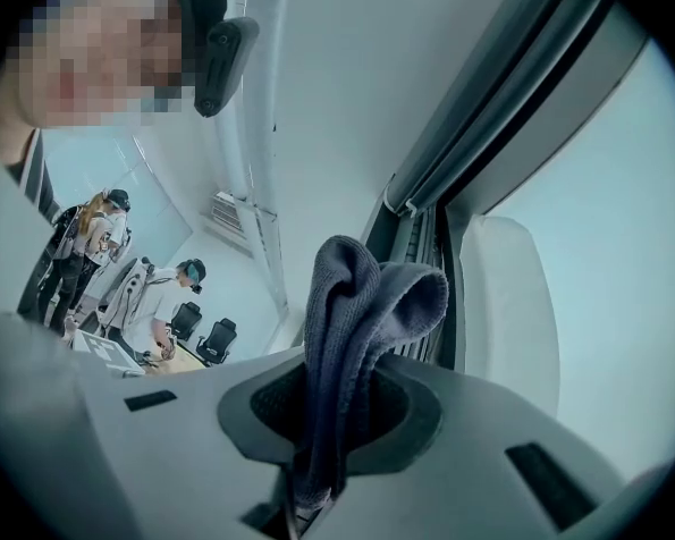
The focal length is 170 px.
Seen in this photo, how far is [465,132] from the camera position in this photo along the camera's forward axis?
0.099m

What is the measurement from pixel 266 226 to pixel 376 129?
993 mm

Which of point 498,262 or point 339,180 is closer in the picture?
point 498,262

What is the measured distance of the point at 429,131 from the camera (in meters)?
0.136

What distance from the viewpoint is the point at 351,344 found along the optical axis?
0.081 meters

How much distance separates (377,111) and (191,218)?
4456mm

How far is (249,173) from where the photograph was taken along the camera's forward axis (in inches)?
29.70

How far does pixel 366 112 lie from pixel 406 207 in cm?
18.2

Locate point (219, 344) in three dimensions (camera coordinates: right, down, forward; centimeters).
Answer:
(-206.2, 131.1, 254.6)

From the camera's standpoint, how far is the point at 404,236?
0.590 feet

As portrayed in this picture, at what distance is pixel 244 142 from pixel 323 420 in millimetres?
905

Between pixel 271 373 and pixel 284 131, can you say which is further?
pixel 284 131

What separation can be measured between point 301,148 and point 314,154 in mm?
33

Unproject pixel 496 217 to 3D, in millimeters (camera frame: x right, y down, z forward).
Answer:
(181, -59, 149)

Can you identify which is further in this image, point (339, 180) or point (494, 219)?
point (339, 180)

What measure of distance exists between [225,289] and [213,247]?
108.1cm

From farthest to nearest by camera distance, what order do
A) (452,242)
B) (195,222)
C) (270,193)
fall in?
(195,222) > (270,193) > (452,242)

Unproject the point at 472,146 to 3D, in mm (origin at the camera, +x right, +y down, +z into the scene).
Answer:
(111, -100, 100)

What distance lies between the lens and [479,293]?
137mm

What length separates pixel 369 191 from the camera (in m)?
0.346

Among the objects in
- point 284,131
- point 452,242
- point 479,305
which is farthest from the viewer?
point 284,131

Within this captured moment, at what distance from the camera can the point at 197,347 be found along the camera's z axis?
2.372 meters

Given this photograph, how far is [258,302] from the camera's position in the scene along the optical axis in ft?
10.433
